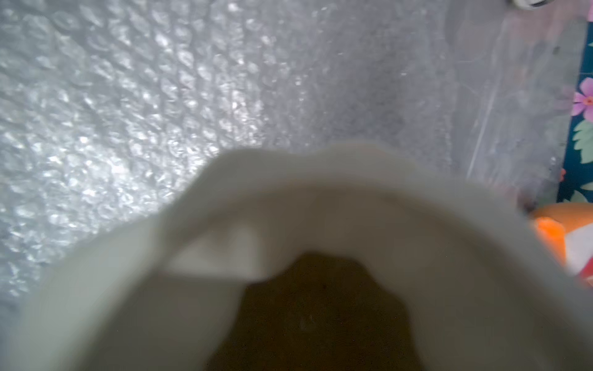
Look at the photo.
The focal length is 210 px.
the surface at (220, 78) depth from viewpoint	12.7 cm
farther from viewpoint the surface at (545, 74) vs the surface at (122, 151)	the surface at (545, 74)
camera depth of the surface at (69, 249)	12.1 cm
the surface at (530, 141) depth (from camera)	29.1 cm
the surface at (487, 25) depth value	20.0 cm
range to the surface at (544, 152)	31.7 cm
